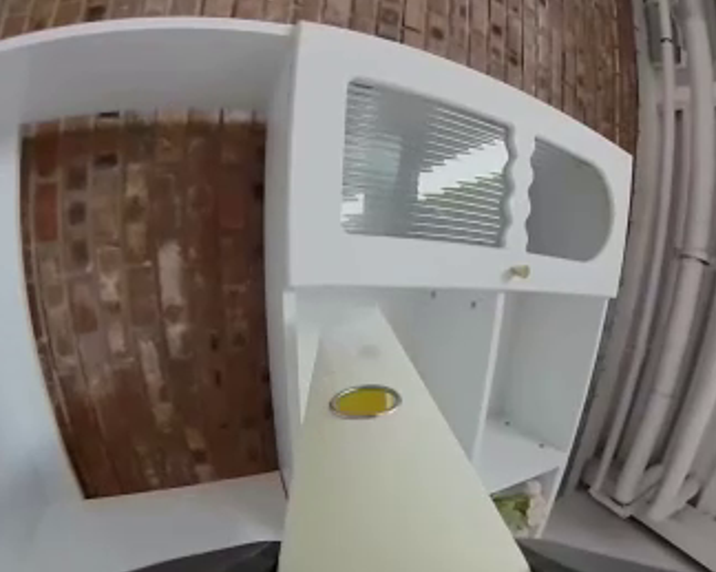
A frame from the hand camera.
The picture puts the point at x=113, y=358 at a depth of 23.1 in.
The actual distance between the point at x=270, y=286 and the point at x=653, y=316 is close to 51.8 in.
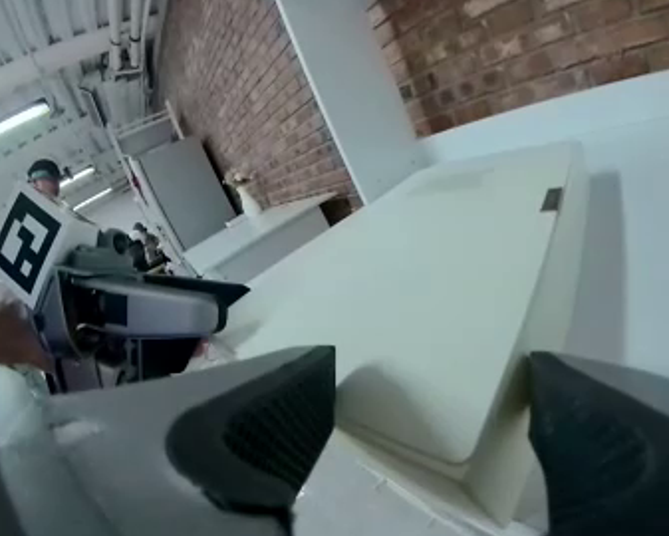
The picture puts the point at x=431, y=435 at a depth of 3.1 in.
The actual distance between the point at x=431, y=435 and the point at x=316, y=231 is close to 47.0 in.
